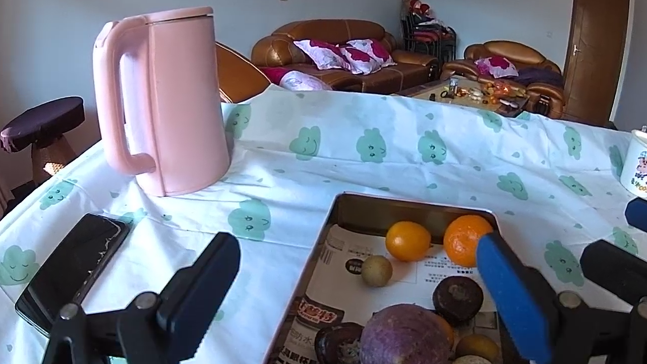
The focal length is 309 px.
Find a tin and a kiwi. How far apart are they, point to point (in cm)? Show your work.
Tin: at (419, 209), depth: about 27.2 cm
Kiwi: at (376, 270), depth: about 23.0 cm
Gap across the image: about 5.8 cm
Depth gap = 27.2 - 23.0 = 4.2 cm
Distance = sqrt(gap across the image^2 + depth gap^2) = sqrt(5.8^2 + 4.2^2) = 7.2 cm
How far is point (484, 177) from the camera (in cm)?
41.2
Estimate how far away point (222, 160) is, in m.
0.377
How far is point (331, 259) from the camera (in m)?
0.254
